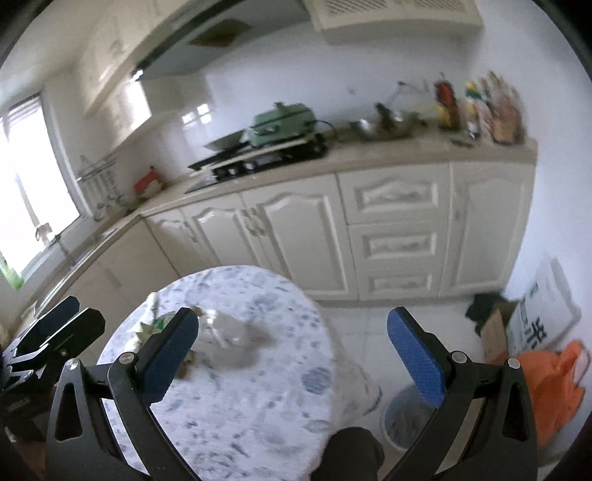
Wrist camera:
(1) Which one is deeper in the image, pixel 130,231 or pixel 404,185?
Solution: Pixel 130,231
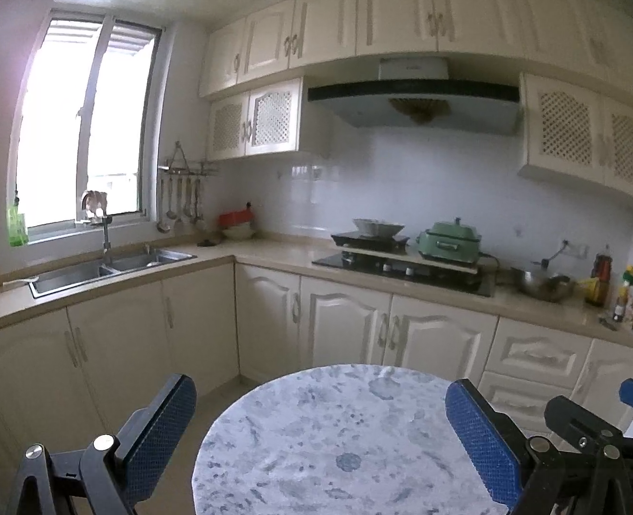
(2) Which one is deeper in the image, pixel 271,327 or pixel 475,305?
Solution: Pixel 271,327
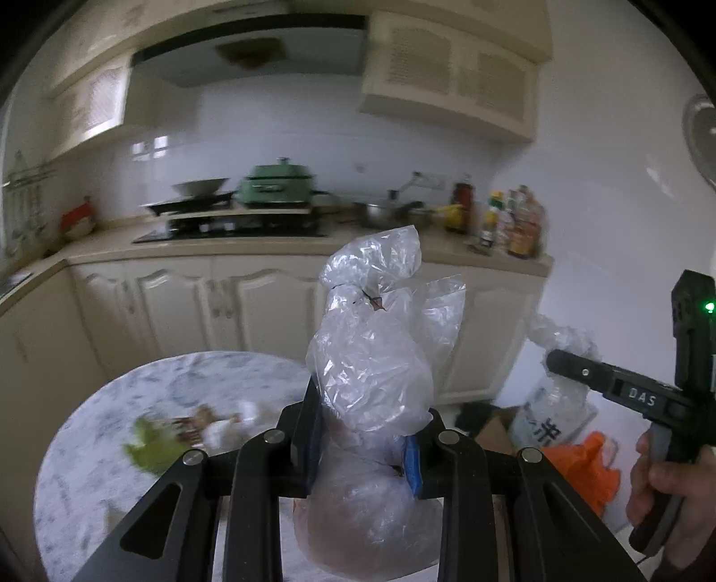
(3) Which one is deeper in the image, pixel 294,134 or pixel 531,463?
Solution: Pixel 294,134
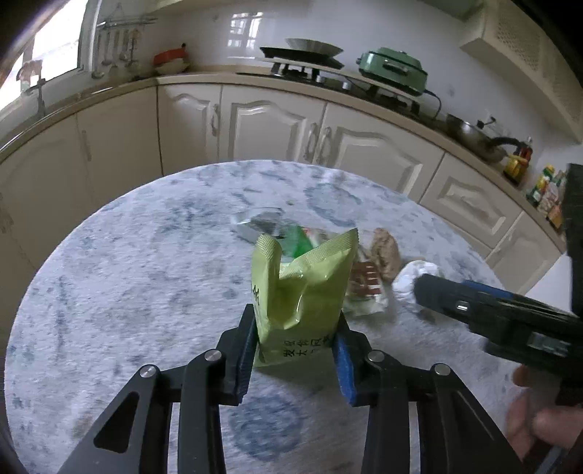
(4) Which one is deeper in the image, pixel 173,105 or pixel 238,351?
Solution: Pixel 173,105
